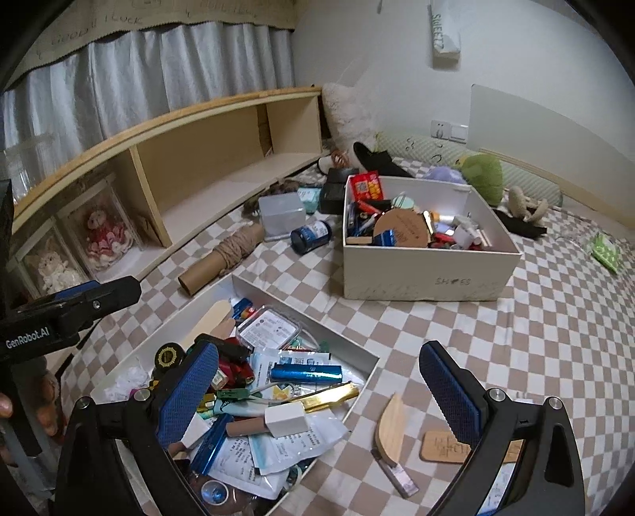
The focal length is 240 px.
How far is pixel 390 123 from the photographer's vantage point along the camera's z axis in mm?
975

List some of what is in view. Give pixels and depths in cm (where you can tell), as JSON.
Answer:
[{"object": "flat wooden tag", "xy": [445, 447], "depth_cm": 20.8}, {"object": "bed cover", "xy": [556, 318]}, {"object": "deep box", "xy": [429, 274], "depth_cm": 35.5}, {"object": "tray", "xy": [316, 331], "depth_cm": 32.3}]

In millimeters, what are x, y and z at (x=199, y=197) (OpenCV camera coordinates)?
(-382, -242, 686)

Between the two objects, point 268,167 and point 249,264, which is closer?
point 249,264

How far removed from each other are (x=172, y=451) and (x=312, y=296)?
0.321 m

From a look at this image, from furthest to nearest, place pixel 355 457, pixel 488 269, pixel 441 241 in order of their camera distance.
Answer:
pixel 441 241 > pixel 488 269 > pixel 355 457

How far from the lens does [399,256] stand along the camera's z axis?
13.32 inches

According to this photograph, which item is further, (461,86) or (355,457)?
(461,86)

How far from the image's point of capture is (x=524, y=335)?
30.4cm

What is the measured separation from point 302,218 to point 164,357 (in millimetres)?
375

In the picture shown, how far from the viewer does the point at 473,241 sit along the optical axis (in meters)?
0.413

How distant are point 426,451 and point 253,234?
1.536ft

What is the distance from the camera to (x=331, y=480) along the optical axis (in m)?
0.199

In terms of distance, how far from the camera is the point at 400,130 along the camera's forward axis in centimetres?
97.3

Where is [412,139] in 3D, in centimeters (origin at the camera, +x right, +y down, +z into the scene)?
(39.7, -57.4, 88.3)

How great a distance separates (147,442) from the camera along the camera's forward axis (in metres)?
0.045

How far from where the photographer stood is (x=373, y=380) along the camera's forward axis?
301 mm

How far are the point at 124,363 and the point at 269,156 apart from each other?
0.960m
